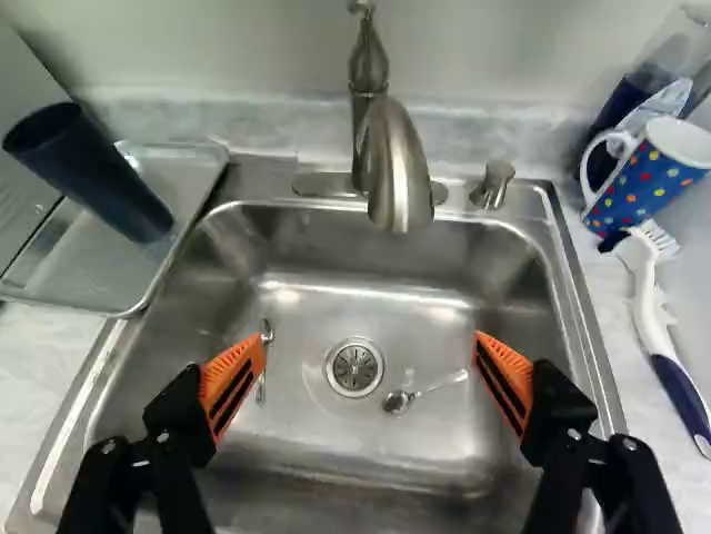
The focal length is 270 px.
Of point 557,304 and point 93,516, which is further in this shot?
point 557,304

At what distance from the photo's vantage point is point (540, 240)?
15.65 inches

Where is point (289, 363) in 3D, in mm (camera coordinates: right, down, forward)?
(-150, 170, 523)

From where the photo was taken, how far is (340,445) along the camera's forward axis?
453mm

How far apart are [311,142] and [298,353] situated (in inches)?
15.66

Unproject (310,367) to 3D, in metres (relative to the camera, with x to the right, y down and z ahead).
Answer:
(-0.108, 0.178, 0.520)

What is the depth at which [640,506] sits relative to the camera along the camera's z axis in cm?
7.7

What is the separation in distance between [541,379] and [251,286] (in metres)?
0.547

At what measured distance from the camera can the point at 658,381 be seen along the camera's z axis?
0.298 m

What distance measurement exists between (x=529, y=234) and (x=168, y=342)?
55.7 cm

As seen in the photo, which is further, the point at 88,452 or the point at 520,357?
the point at 520,357

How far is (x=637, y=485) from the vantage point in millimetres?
83

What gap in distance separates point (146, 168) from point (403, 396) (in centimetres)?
63.8

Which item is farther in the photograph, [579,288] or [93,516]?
[579,288]

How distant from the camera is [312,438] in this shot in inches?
18.05

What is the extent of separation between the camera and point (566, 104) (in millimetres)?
398

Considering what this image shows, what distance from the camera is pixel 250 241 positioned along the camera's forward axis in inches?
19.91

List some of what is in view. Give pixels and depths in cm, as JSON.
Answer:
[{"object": "dotted mug", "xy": [639, 184], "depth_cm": 31.5}, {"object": "dark cup", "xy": [90, 171], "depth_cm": 29.4}, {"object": "faucet", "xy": [398, 184], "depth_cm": 19.0}, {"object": "spoon", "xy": [396, 402], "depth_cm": 48.7}, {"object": "sink", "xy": [333, 451], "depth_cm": 44.8}, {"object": "brush", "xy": [651, 305], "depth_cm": 32.3}]
